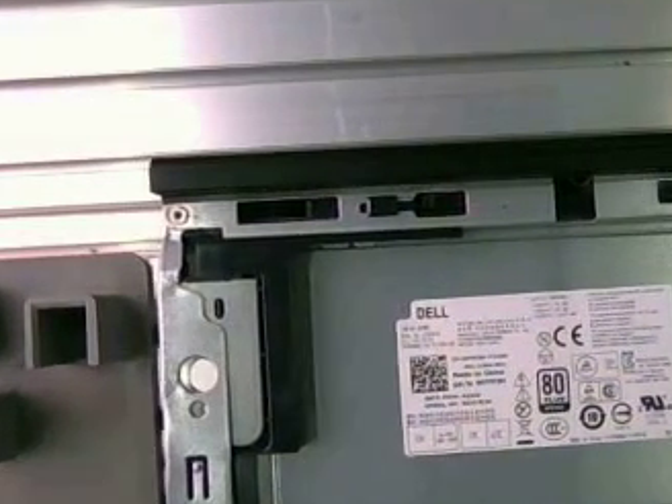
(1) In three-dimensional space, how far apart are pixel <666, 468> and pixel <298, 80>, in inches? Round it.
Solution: Looks like 10 inches.
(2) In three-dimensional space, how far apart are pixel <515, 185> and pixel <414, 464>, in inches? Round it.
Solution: Looks like 3 inches.
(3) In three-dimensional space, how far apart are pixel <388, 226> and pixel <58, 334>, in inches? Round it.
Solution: Looks like 8 inches.
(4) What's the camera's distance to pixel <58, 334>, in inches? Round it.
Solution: The depth is 14 inches.
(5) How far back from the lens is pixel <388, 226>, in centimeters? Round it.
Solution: About 21 centimeters.
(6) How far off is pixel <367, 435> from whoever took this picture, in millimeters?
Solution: Estimated at 220 millimeters.
